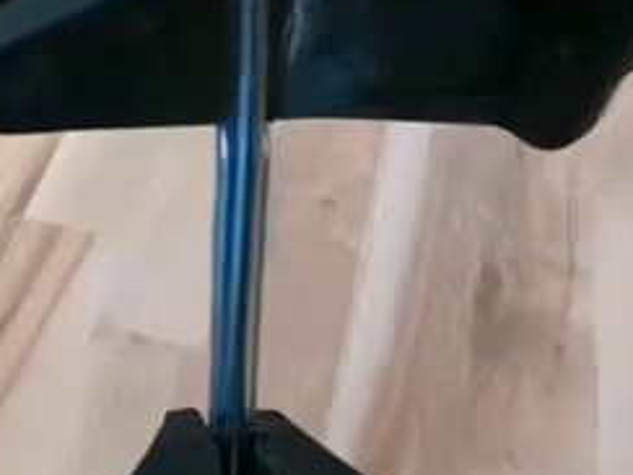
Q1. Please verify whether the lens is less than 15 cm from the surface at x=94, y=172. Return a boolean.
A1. False

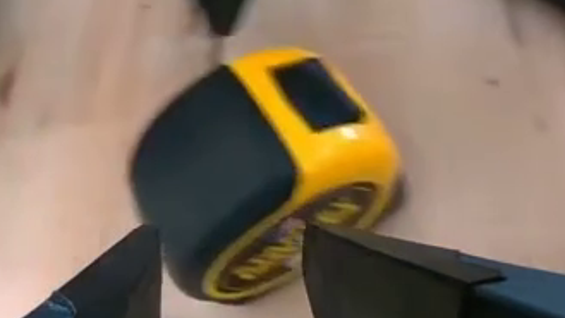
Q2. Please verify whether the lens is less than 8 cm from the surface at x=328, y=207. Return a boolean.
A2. False

